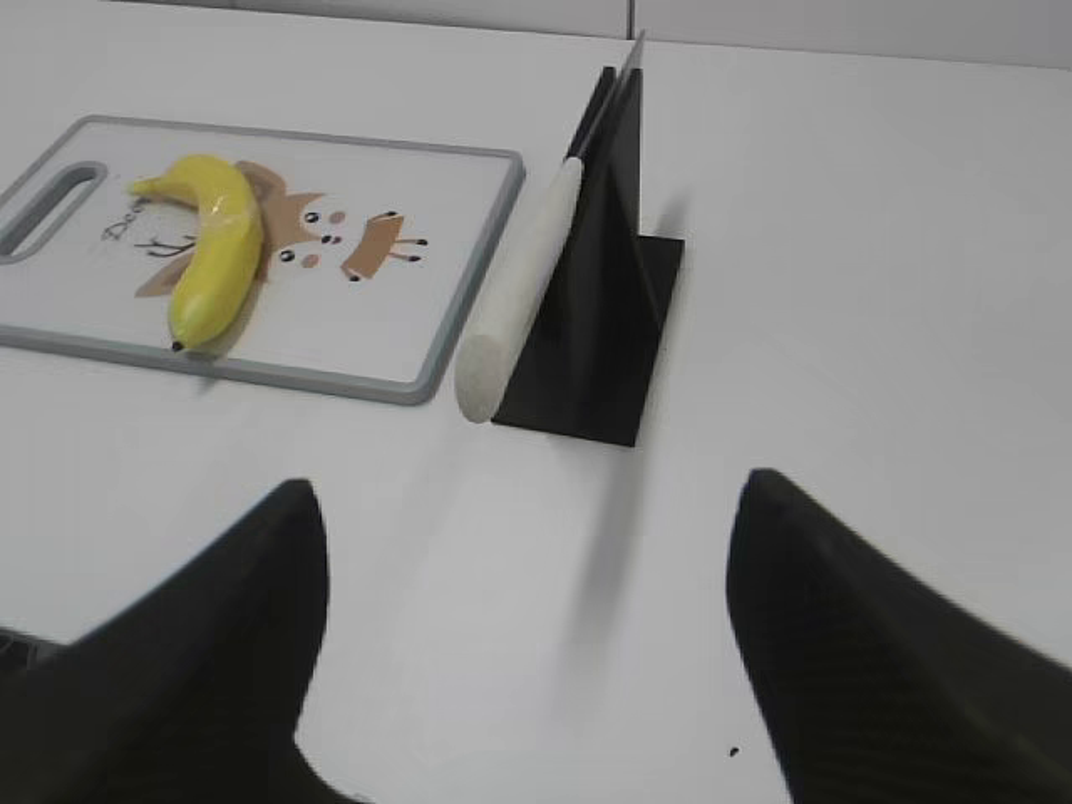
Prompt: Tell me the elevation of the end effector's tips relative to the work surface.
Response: 9.3 inches

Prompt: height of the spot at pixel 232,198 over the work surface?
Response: 1.4 inches

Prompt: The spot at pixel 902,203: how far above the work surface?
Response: 0.0 inches

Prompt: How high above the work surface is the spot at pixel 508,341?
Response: 5.6 inches

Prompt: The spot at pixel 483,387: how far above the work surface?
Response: 5.1 inches

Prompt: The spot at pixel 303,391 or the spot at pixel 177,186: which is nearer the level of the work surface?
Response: the spot at pixel 303,391

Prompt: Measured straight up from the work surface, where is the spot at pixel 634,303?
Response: 1.0 inches

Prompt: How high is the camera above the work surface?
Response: 13.6 inches

